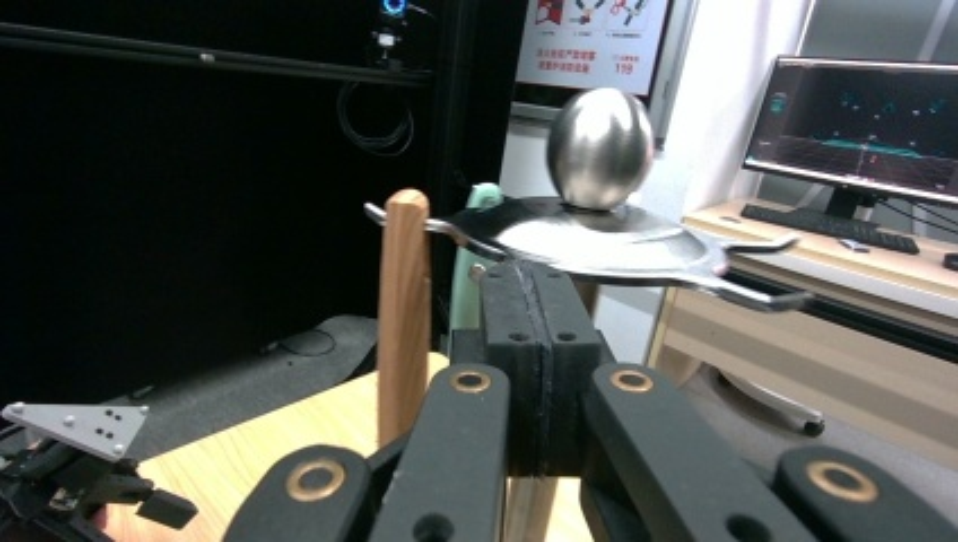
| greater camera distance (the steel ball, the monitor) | The monitor. |
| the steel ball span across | 3.0 cm. |
